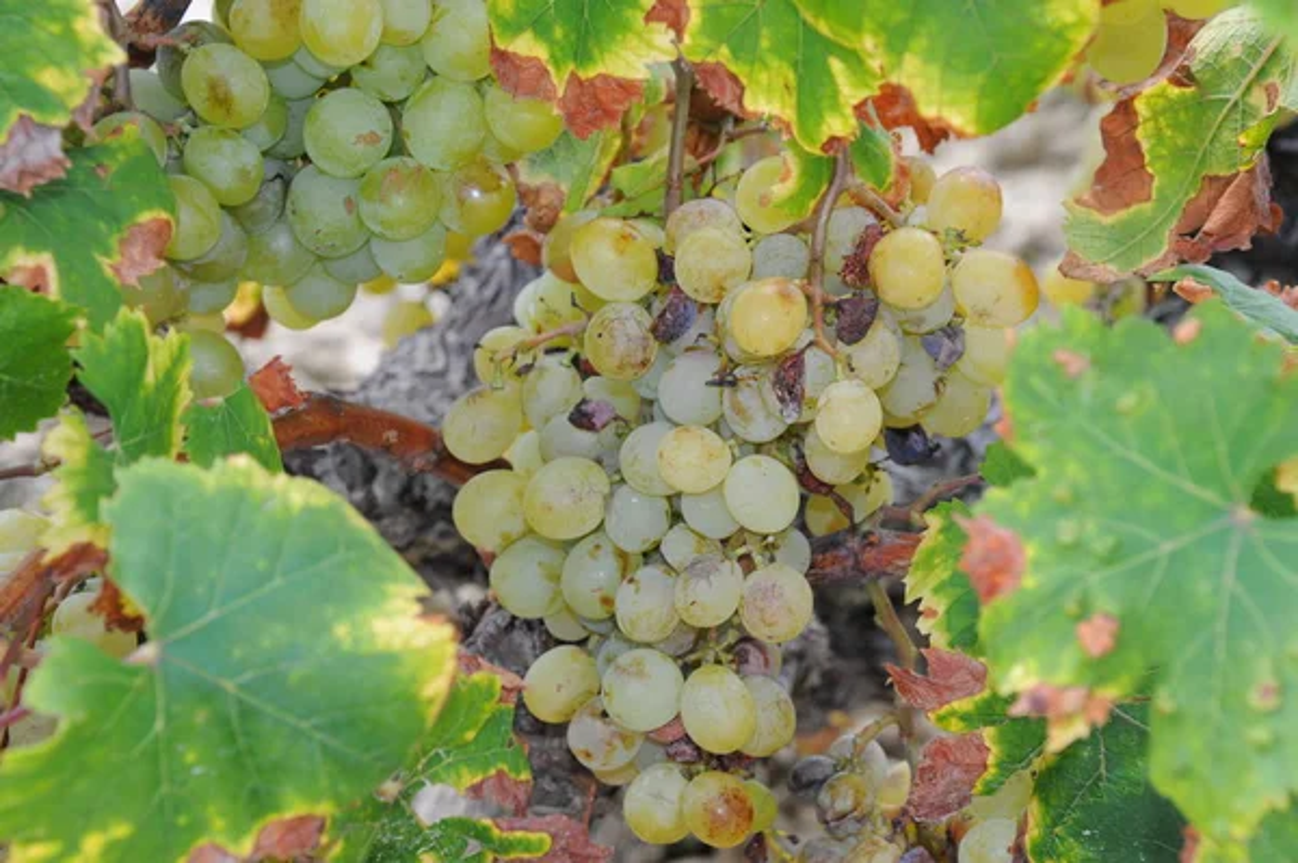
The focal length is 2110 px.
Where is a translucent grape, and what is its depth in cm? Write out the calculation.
Position in the image: (226, 85)
Edge pixels: (189, 57), (260, 115)
Apparent size = sqrt((260 - 189)**2 + (115 - 57)**2) = 92 px
True size ~ 1.7 cm
Distance from the camera = focal length * true size / apparent size = 2110 * 1.7 / 92 = 39.0 cm
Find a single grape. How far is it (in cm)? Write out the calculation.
Position in the image: (561, 684)
Edge pixels: (533, 714), (587, 654)
Apparent size = sqrt((587 - 533)**2 + (714 - 654)**2) = 81 px
True size ~ 1.6 cm
Distance from the camera = focal length * true size / apparent size = 2110 * 1.6 / 81 = 41.7 cm
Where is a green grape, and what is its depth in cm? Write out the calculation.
Position in the image: (444, 124)
Edge pixels: (442, 169), (444, 78)
Apparent size = sqrt((444 - 442)**2 + (169 - 78)**2) = 91 px
True size ~ 1.8 cm
Distance from the camera = focal length * true size / apparent size = 2110 * 1.8 / 91 = 41.7 cm
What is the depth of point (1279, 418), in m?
0.299
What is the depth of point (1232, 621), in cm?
29.5
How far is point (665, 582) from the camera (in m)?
0.404
